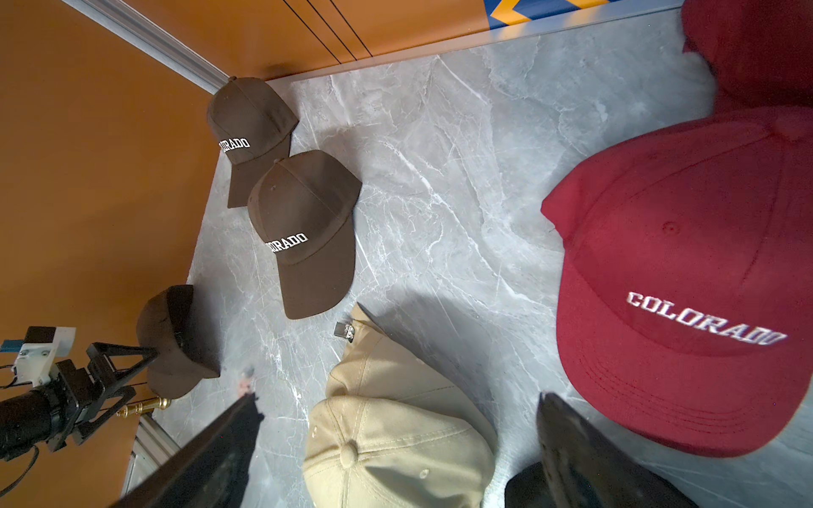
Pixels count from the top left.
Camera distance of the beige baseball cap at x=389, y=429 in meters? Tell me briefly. Roughly 0.232 m.
